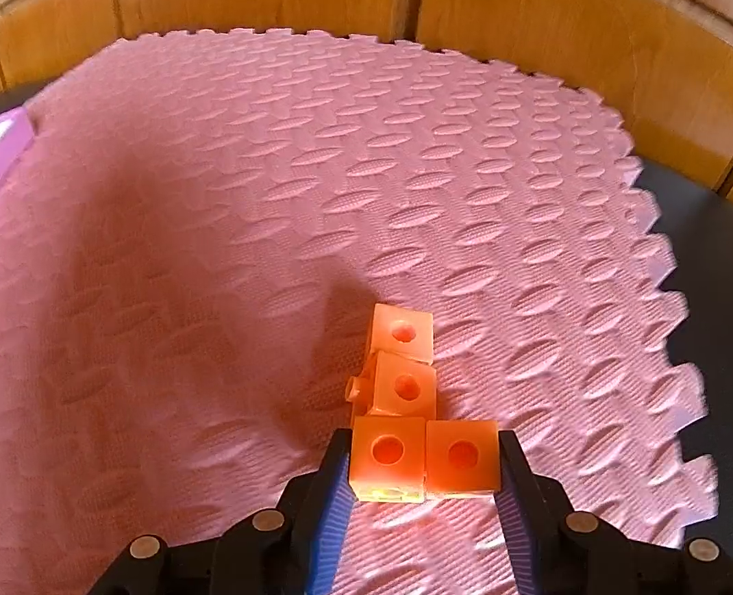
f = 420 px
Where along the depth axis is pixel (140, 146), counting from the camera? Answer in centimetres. 23
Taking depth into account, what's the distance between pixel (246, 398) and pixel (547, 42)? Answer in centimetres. 39
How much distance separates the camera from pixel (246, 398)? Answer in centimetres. 14
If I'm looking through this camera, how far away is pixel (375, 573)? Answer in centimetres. 10
